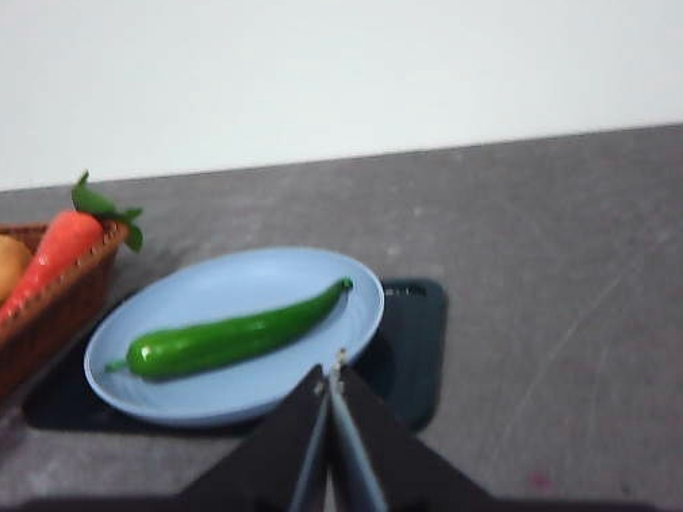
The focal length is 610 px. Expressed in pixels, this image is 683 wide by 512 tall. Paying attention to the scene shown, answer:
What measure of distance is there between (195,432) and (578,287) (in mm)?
275

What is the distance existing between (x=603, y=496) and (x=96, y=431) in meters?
0.28

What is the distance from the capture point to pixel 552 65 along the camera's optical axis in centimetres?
69.0

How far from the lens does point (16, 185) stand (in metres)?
0.84

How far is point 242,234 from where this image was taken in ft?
2.00

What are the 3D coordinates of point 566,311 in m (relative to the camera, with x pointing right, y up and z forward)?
(0.149, -0.037, 0.407)

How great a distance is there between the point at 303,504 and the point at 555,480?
23.5 centimetres

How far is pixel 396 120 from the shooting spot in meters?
0.74

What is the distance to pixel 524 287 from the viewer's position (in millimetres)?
442

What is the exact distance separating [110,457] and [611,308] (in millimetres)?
324

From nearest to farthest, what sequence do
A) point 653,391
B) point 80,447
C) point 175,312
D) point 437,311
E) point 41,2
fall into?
1. point 653,391
2. point 80,447
3. point 437,311
4. point 175,312
5. point 41,2

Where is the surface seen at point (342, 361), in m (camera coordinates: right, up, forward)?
(0.001, -0.065, 0.375)

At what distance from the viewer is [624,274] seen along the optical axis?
436 millimetres

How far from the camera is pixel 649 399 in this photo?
326mm

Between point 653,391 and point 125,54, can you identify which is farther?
point 125,54

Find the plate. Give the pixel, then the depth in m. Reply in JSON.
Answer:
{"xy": [211, 284], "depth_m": 0.484}

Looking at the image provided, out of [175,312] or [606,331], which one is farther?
[175,312]

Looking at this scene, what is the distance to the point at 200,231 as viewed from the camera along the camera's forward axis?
2.062 ft

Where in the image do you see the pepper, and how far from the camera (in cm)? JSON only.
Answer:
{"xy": [236, 334], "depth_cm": 39.4}
